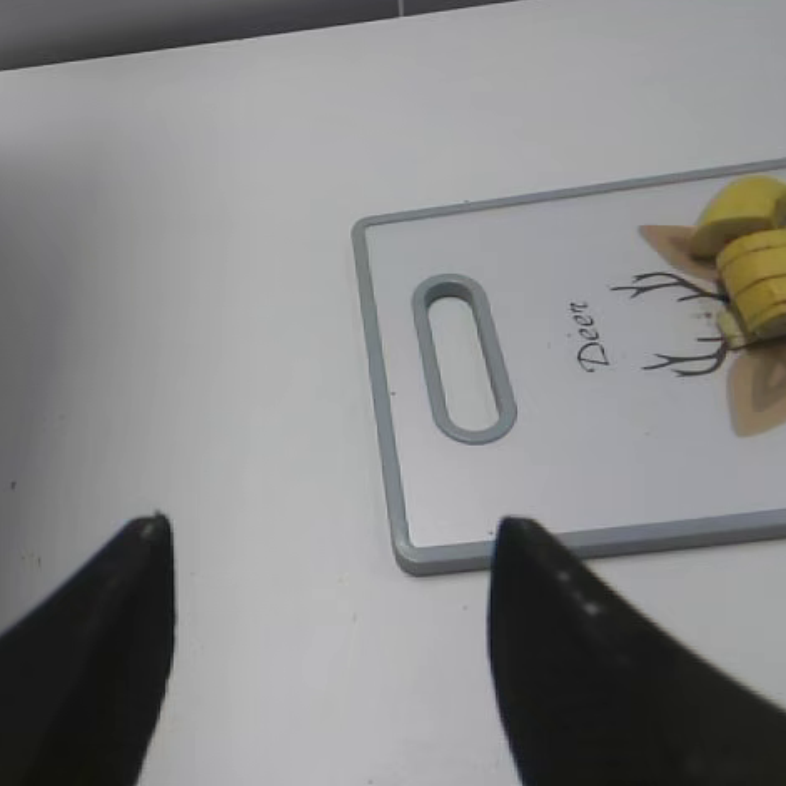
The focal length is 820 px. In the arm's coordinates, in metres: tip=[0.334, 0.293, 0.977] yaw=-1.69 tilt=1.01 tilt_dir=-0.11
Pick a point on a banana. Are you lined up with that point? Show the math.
Banana: at (755, 202)
Going straight down, the gripper lands: below the picture
Offset right in the picture ≈ 0.215 m
Offset up in the picture ≈ 0.274 m
Picture right, in the arm's axes = (cos(yaw), sin(yaw)) = (cos(-1.69), sin(-1.69)) = (-0.119, -0.993)
Picture up, in the arm's axes = (-sin(yaw), cos(yaw)) = (0.993, -0.119)
Move = offset right × picture right + offset up × picture up = 0.215 × (-0.119, -0.993) + 0.274 × (0.993, -0.119) = (0.246, -0.246) m
Target = tip + move = (0.334, 0.293) + (0.246, -0.246) = (0.580, 0.047) m
Length of the move = √(0.246² + (-0.246)²) = 0.348 m
Lined up (within 0.02 m)? 0.348 ≥ 0.02, so no
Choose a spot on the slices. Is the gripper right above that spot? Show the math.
Slices: at (775, 282)
Going straight down, the gripper lands: below the picture
Offset right in the picture ≈ 0.207 m
Offset up in the picture ≈ 0.218 m
Picture right, in the arm's axes = (cos(yaw), sin(yaw)) = (cos(-1.69), sin(-1.69)) = (-0.119, -0.993)
Picture up, in the arm's axes = (-sin(yaw), cos(yaw)) = (0.993, -0.119)
Move = offset right × picture right + offset up × picture up = 0.207 × (-0.119, -0.993) + 0.218 × (0.993, -0.119) = (0.192, -0.231) m
Target = tip + move = (0.334, 0.293) + (0.192, -0.231) = (0.526, 0.062) m
Length of the move = √(0.192² + (-0.231)²) = 0.300 m
Lined up (within 0.02 m)? 0.300 ≥ 0.02, so no
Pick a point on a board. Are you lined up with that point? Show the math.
Board: at (528, 469)
Going straight down, the gripper lands: below the picture
Offset right in the picture ≈ 0.089 m
Offset up in the picture ≈ 0.141 m
Picture right, in the arm's axes = (cos(yaw), sin(yaw)) = (cos(-1.69), sin(-1.69)) = (-0.119, -0.993)
Picture up, in the arm's axes = (-sin(yaw), cos(yaw)) = (0.993, -0.119)
Move = offset right × picture right + offset up × picture up = 0.089 × (-0.119, -0.993) + 0.141 × (0.993, -0.119) = (0.129, -0.105) m
Target = tip + move = (0.334, 0.293) + (0.129, -0.105) = (0.463, 0.188) m
Length of the move = √(0.129² + (-0.105)²) = 0.166 m
Lined up (within 0.02 m)? 0.166 ≥ 0.02, so no
